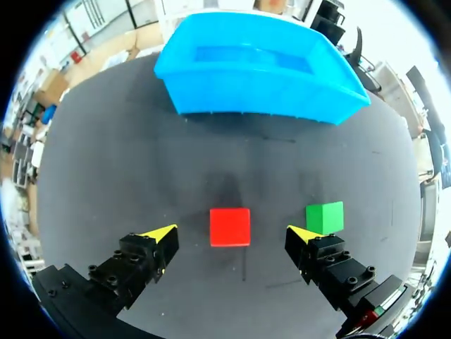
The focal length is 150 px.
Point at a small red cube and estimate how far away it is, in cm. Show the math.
Location: (230, 226)
Edges: (209, 227), (250, 227)
Apparent size = 250 − 209 = 41 px
Physical size ≈ 3.1 cm
Depth = focal length × physical size ÷ apparent size = 150 × 3.1 ÷ 41 = 11.3 cm
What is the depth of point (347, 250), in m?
0.13
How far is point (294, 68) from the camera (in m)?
0.19
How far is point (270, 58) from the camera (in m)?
0.19
